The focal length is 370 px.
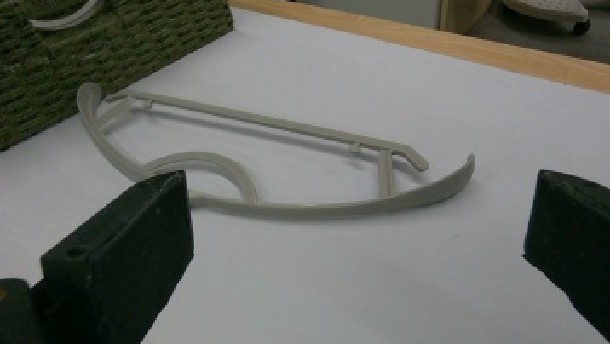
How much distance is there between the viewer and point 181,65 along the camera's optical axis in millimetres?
479

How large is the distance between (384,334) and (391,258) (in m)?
0.050

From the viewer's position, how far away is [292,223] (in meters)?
0.272

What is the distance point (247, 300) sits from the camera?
0.235 metres

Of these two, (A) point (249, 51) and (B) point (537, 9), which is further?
(B) point (537, 9)

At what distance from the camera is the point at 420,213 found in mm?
261

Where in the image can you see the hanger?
(280, 154)

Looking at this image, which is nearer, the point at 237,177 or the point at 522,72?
the point at 237,177

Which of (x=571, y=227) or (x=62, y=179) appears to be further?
(x=62, y=179)

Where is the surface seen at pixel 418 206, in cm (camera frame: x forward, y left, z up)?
(26.5, -8.2, -2.5)

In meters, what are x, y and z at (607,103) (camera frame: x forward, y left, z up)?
(0.314, -0.271, 0.062)

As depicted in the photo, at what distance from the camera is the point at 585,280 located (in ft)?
0.234

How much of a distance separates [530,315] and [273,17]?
19.52 inches

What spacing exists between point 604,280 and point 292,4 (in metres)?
0.639

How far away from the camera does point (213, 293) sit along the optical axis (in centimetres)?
24.2

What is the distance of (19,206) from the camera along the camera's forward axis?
0.328 m

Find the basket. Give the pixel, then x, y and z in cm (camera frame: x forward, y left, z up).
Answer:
[92, 51], at (41.4, 23.3, 13.2)

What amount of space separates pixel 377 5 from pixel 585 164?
145.1 cm

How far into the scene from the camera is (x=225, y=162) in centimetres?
32.4
